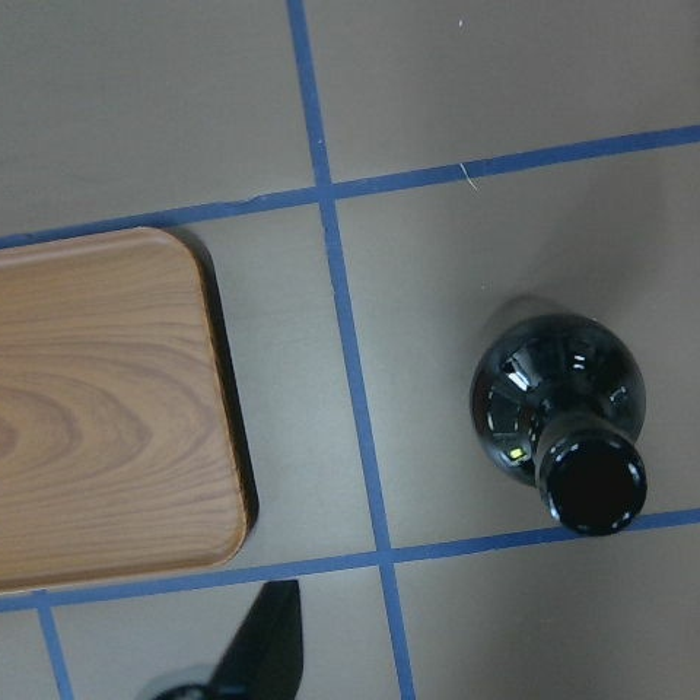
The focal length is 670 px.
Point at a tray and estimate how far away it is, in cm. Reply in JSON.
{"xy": [82, 407], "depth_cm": 42.5}
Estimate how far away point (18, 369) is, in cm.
42.2
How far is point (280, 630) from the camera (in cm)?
13.0
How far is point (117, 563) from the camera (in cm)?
44.1
